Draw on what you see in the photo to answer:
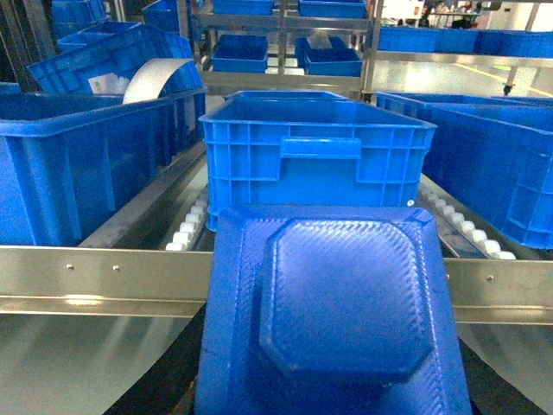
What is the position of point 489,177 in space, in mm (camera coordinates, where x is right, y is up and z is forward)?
(331, 61, 562)

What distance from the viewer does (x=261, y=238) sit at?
0.066m

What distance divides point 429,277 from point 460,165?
2.221ft

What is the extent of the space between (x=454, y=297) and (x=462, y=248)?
111 mm

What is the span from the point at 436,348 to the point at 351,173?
0.407m

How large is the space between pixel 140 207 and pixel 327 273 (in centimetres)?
54.1

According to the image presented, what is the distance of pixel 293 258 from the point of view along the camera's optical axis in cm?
6.4

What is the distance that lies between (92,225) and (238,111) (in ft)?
1.446

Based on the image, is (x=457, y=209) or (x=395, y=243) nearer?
(x=395, y=243)

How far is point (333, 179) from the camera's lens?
0.458m

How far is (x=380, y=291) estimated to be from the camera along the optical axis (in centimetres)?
6.3

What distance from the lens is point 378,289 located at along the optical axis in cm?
6.3

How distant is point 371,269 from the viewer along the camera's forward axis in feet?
0.211

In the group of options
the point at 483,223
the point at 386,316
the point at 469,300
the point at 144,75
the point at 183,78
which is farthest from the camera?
the point at 183,78

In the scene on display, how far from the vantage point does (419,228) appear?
0.067m

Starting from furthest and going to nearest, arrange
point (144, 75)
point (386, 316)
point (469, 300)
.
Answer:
point (144, 75), point (469, 300), point (386, 316)

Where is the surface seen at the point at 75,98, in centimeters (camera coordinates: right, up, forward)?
(-45.8, 25.6, 76.4)

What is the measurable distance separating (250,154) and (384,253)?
1.259ft

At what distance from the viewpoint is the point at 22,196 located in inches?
14.73

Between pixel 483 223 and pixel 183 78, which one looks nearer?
pixel 483 223

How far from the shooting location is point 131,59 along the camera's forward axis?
0.802 meters

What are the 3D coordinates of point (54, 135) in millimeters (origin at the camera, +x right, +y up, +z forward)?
(-258, 90, 392)

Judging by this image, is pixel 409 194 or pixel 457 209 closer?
pixel 409 194
